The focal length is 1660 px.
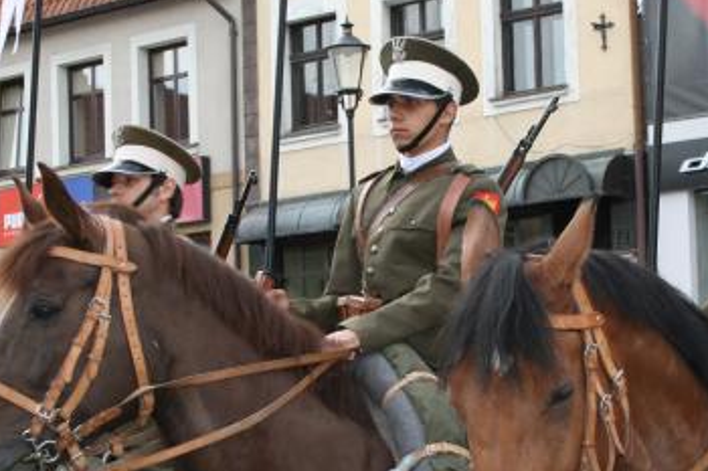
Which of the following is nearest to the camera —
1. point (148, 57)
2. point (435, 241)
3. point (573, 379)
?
point (573, 379)

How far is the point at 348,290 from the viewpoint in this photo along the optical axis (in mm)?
6787

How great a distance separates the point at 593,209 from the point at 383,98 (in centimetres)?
249

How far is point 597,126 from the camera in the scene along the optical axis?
2146 cm

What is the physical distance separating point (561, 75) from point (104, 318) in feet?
57.3

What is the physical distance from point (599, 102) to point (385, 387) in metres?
16.0

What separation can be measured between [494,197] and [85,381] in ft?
6.01

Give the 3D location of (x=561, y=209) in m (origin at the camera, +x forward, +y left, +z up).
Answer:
(21.56, -2.71, 0.34)

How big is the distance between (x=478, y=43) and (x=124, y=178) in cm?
1541

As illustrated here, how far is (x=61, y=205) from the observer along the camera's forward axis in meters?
5.23

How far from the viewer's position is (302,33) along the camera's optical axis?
25.5m

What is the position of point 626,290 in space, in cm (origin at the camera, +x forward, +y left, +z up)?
(447, -74, -15)

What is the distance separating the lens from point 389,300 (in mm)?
6399

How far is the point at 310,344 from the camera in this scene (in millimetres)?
5790

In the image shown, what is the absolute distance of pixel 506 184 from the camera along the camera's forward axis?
24.1 feet

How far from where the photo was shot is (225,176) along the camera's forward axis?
25.9 metres

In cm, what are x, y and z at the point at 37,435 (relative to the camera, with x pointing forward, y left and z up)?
(502, 95, -60)

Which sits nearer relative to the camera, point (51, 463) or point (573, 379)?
point (573, 379)

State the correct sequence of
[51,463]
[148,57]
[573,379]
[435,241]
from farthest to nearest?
1. [148,57]
2. [435,241]
3. [51,463]
4. [573,379]

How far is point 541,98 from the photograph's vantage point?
72.8ft

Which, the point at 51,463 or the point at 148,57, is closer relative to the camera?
the point at 51,463

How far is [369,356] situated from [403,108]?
1118 millimetres
